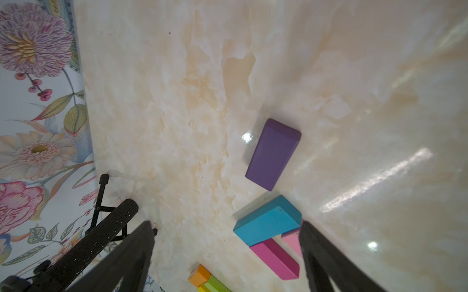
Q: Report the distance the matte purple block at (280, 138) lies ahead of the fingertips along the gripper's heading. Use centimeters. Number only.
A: 5.6
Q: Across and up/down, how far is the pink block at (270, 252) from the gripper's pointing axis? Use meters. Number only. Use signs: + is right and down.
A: (0.050, 0.116)
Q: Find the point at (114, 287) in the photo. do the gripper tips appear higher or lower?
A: higher
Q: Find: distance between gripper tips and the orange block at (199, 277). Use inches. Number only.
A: 13.4
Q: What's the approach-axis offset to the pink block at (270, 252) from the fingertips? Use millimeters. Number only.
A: 60
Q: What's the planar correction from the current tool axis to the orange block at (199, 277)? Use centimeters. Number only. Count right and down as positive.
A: (-6.6, 30.9)
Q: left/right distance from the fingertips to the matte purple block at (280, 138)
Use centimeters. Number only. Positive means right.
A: 4.0
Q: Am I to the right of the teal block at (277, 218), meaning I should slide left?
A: no
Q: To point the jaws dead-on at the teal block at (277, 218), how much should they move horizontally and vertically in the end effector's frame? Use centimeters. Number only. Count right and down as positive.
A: (4.8, 5.5)
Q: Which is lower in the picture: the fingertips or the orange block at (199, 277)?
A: the orange block at (199, 277)
